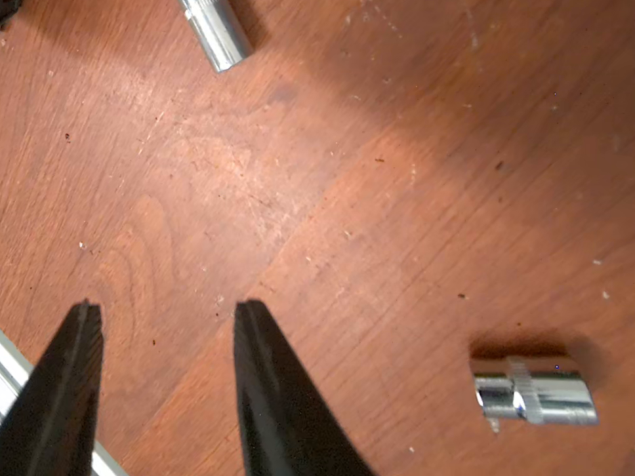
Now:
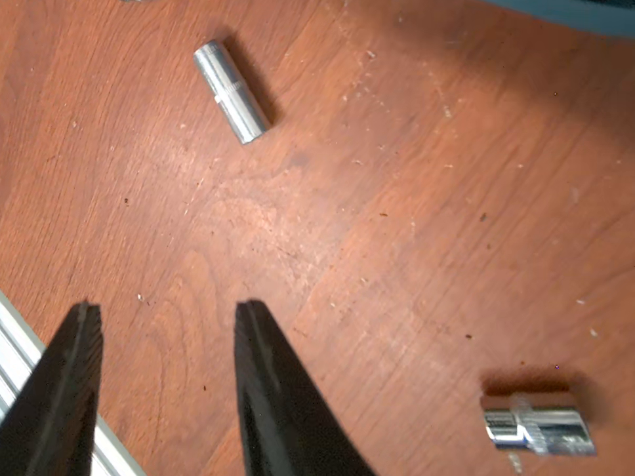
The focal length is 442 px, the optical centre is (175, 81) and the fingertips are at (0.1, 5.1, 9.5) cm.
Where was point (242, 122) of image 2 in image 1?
[218, 45]
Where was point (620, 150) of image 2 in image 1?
out of view
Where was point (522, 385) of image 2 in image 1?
[515, 348]
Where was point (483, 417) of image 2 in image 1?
[471, 381]
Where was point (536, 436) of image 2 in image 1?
[533, 406]
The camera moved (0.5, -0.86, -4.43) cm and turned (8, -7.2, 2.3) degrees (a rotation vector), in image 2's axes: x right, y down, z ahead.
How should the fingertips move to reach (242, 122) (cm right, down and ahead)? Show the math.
Same point in image 1: (218, 45)
Lens distortion: small
Without the rotation = (218, 45) rotated by (-8, 7.2, -2.3) degrees = (275, 104)
Shift in x = 275 − 242 = 33 px
Pixels from centre = 275 − 175 = 100 px
Depth = (focal length × move right − pixels from centre × move ahead) / shift = (442 × 0.5 − 100 × (-4.43)) / 33 = (221 − (-443)) / 33 = 664 / 33 = 20.1 cm
Right of the camera = (x − centre x) × depth / focal length = (242 − 175) × 20.1 / 442 = 3.0 cm
Down from the camera = (y − centre y) × depth / focal length = (122 − 81) × 20.1 / 442 = 1.9 cm
Offset = (right, down, depth) − fingertips = (3.0, 1.9, 20.1) − (0.1, 5.1, 9.5) = (2.9, -3.2, 10.6) cm
Between the fingers? no
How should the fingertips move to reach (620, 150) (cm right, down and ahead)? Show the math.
Same point in image 1: out of view, so can't triangulate
Depth ≈ 14.5 cm
Right of the camera ≈ 14.6 cm
Down from the camera ≈ 2.1 cm
Offset = (right, down, depth) − fingertips = (14.6, 2.1, 14.5) − (0.1, 5.1, 9.5) = (14.5, -3.0, 5.0) cm
Between the fingers? no
